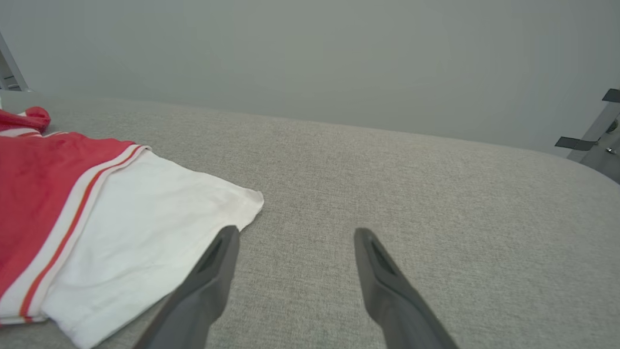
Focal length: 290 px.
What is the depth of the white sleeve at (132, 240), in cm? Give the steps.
True size ~ 13.4 cm
Edge pixels: (46, 316), (208, 174)
Apparent size = sqrt((208 - 46)**2 + (316 - 174)**2) = 215 px
Distance from the camera = focal length * true size / apparent size = 290 * 13.4 / 215 = 18.1 cm
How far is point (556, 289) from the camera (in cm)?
17.7
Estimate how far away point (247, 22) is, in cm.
48.7
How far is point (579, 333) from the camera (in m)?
0.156
